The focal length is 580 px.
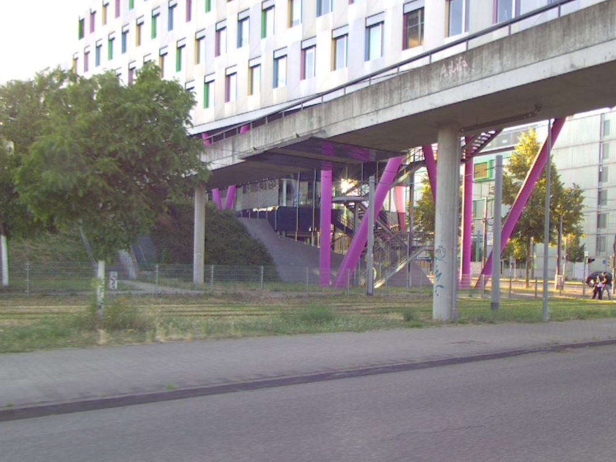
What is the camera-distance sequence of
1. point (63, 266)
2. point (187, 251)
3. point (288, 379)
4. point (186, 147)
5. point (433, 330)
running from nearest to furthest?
point (288, 379) → point (186, 147) → point (433, 330) → point (63, 266) → point (187, 251)

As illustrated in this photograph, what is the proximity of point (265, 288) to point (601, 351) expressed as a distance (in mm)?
17216

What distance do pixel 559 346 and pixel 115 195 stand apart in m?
10.2

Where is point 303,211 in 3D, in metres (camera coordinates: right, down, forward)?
(-0.40, -1.45, 46.22)

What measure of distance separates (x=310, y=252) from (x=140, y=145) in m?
33.6

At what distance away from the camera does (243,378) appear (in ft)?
25.6

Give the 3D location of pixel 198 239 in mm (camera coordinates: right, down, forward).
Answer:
(-6399, 498, 33368)

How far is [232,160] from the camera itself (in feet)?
87.3

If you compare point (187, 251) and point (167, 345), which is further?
point (187, 251)

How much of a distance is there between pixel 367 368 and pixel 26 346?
5.53 metres

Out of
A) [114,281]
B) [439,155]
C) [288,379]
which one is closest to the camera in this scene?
[288,379]

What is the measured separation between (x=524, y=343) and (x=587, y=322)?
6.98 meters

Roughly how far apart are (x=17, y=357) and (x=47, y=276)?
955 inches

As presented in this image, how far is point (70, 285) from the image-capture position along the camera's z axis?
986 inches

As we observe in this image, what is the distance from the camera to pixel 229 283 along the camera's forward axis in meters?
31.3

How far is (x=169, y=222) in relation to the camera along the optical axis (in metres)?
40.0

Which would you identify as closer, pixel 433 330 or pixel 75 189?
pixel 75 189

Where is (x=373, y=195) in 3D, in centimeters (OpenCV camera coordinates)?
(386, -205, 3563)

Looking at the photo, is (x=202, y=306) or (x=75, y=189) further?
(x=202, y=306)

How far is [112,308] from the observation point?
491 inches

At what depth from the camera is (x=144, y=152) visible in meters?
11.5

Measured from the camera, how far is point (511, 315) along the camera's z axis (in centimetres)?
1910

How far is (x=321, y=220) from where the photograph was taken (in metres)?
38.4
